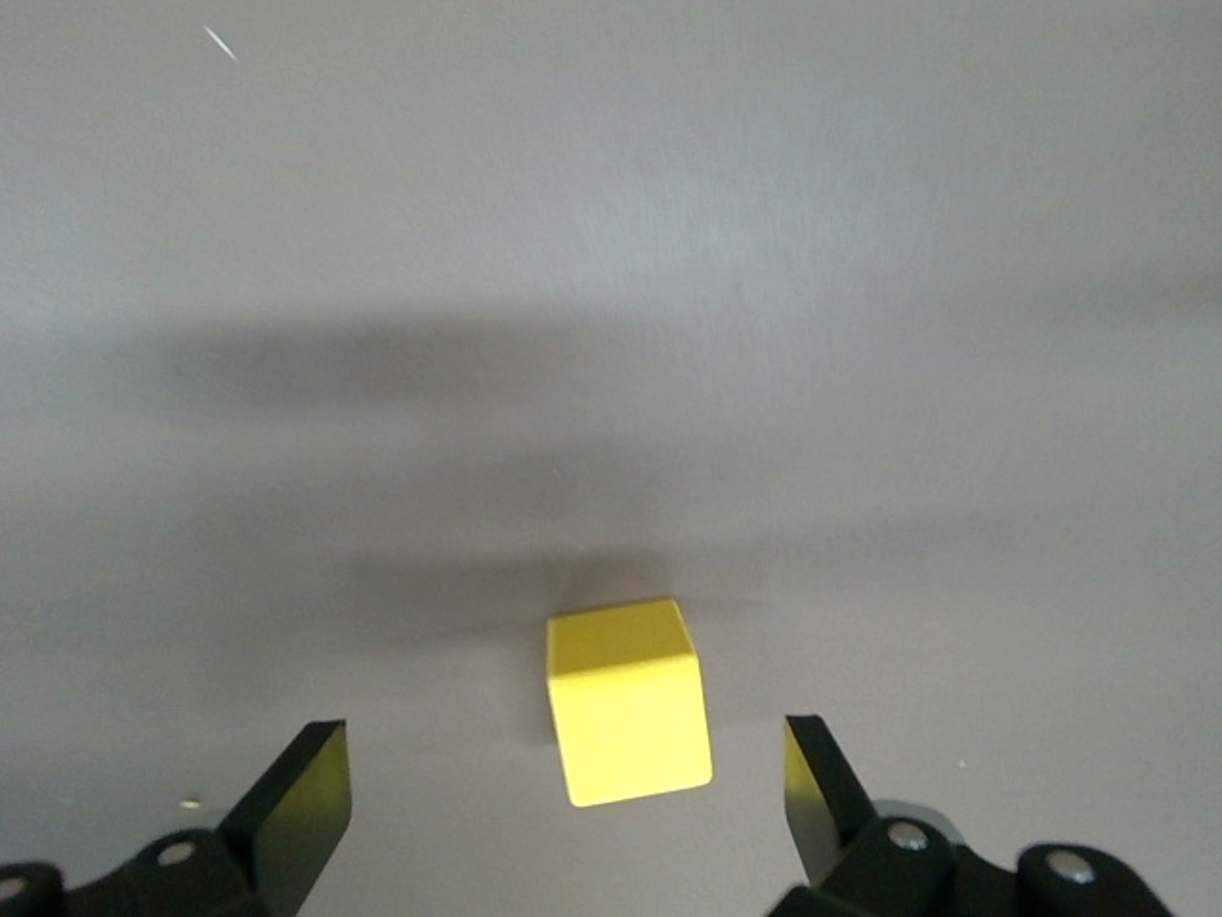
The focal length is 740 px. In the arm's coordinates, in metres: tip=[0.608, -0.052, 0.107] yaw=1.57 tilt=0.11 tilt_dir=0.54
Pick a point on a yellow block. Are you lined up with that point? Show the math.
Yellow block: pixel (625, 692)
Spot straight below the gripper: (566, 559)
Error right in the image: about 0.018 m
Error up in the image: about -0.025 m
Image right, in the arm's axes = (cos(yaw), sin(yaw)) = (cos(1.57), sin(1.57)) = (0.001, 1.000)
Image up, in the arm's axes = (-sin(yaw), cos(yaw)) = (-1.000, 0.001)
Move = error right * image right + error up * image up = 0.018 * (0.001, 1.000) + (-0.025) * (-1.000, 0.001) = (0.025, 0.018) m
New position = tip + move = (0.608, -0.052) + (0.025, 0.018) = (0.633, -0.034) m
Distance to move = sqrt(0.025^2 + 0.018^2) = 0.031 m
Lined up (within 0.02 m)? 0.031 >= 0.02, so no
